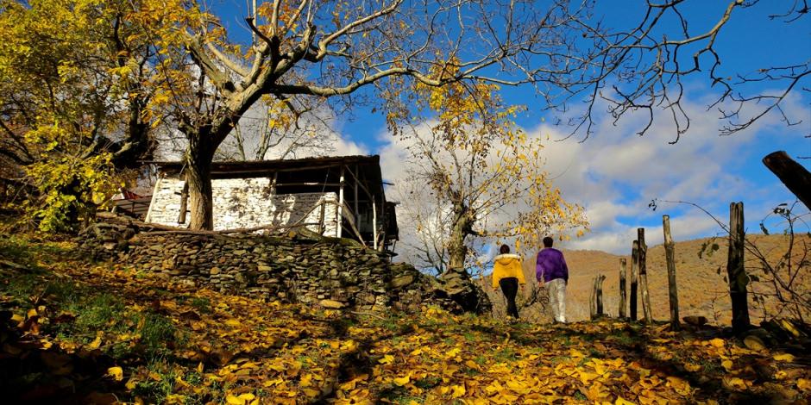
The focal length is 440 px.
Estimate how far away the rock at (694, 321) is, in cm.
695.7
